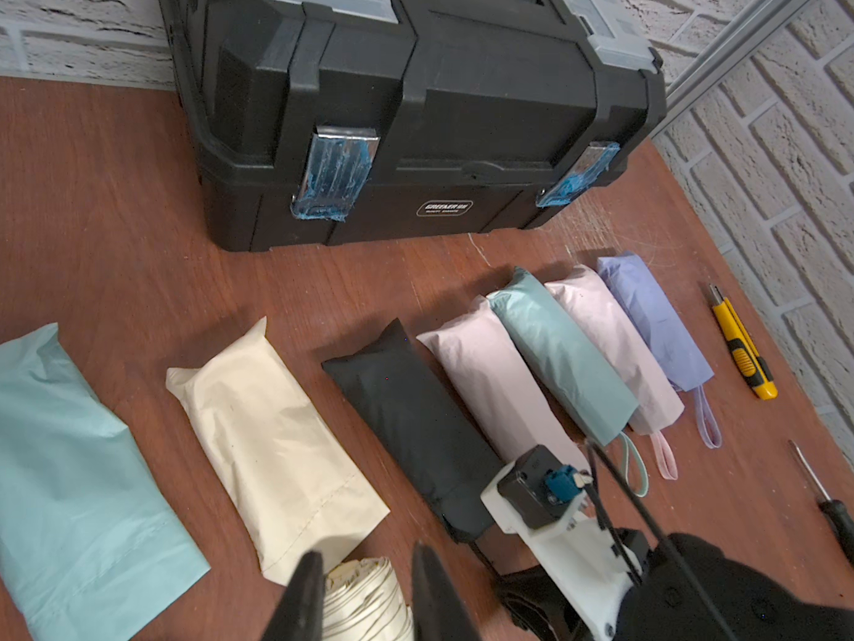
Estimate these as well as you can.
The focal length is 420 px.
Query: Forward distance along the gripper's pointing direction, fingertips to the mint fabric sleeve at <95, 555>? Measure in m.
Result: About 0.088 metres
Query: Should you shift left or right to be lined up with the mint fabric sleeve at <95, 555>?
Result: Left
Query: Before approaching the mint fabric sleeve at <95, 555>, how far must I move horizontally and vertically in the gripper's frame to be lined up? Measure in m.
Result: 0.152 metres to the left, 0.119 metres down
